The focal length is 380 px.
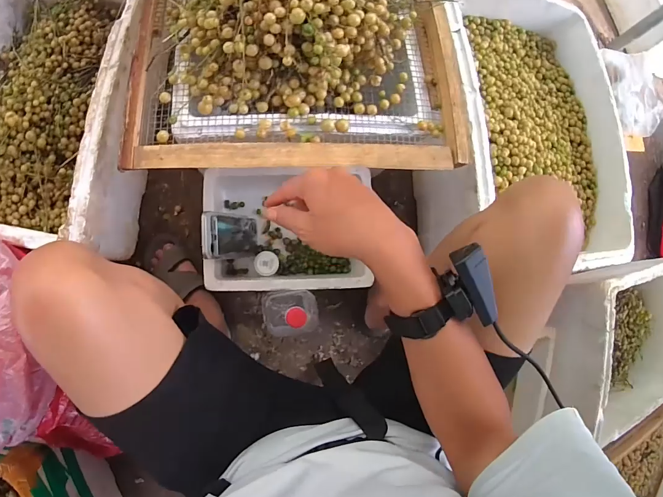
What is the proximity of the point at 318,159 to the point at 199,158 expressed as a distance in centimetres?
14.7

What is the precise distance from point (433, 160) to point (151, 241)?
562 mm

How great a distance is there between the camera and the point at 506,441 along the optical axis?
1.029ft

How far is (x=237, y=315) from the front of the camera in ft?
2.477

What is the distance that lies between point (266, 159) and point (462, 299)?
28.1cm

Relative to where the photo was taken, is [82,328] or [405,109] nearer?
[82,328]

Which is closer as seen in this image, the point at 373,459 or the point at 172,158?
the point at 373,459

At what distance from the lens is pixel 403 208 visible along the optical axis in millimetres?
829

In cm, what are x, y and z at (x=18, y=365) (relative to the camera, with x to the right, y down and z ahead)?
(-36.0, 15.7, 31.9)

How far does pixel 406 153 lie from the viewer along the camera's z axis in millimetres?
479

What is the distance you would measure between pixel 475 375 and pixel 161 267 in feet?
1.970

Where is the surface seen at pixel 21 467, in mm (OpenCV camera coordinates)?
(-460, 384, 374)

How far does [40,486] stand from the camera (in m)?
0.388

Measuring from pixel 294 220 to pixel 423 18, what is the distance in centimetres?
42.8

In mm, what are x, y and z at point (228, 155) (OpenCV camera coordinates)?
(-125, -113, 437)

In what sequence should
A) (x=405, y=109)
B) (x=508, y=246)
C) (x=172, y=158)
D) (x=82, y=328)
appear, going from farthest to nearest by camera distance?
(x=405, y=109) > (x=172, y=158) > (x=508, y=246) > (x=82, y=328)

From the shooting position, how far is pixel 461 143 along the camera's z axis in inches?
19.35

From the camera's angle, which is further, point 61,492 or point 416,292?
point 61,492

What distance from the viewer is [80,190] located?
0.427 m

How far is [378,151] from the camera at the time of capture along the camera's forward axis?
474 mm

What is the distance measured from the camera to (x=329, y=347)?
79.2cm

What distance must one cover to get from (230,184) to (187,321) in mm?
426

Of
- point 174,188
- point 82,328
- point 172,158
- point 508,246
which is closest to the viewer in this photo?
point 82,328
